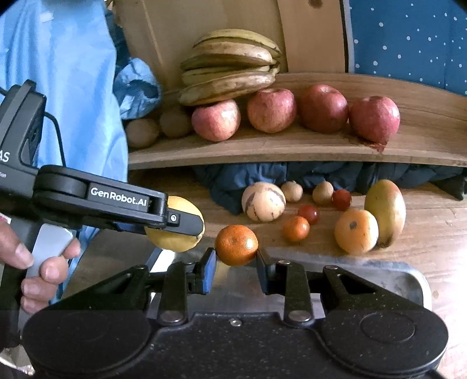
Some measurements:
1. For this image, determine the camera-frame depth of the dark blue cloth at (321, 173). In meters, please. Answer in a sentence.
The distance between the lens and the dark blue cloth at (321, 173) is 0.269 meters.
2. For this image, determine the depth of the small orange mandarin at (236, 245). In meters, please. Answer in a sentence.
The distance between the lens and the small orange mandarin at (236, 245) is 0.135 meters.
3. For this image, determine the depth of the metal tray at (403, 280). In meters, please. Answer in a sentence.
The distance between the lens and the metal tray at (403, 280) is 0.160 meters.
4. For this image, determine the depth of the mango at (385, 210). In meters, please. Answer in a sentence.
The distance between the lens and the mango at (385, 210) is 0.190 meters.
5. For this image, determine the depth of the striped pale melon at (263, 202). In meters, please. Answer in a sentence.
The distance between the lens and the striped pale melon at (263, 202) is 0.241 meters.
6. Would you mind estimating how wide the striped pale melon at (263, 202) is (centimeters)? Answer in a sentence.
For the striped pale melon at (263, 202), the width is 5.2 centimeters.
